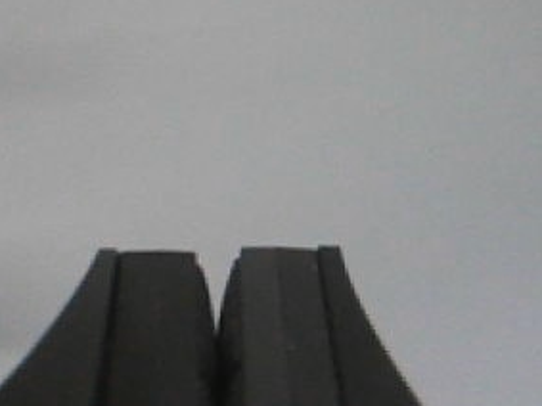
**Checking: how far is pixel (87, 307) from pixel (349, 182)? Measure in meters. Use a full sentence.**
The distance of pixel (87, 307) from pixel (349, 182) is about 1.32m.

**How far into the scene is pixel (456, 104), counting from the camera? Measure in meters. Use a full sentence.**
From the lens, pixel (456, 104) is about 1.55m away.

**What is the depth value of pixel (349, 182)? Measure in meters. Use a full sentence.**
The distance from the camera to pixel (349, 182) comes out to 1.43m.

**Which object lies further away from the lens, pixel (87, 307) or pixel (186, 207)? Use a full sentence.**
Seen from the camera, of pixel (87, 307) and pixel (186, 207) the further one is pixel (186, 207).

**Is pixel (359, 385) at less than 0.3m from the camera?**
Yep

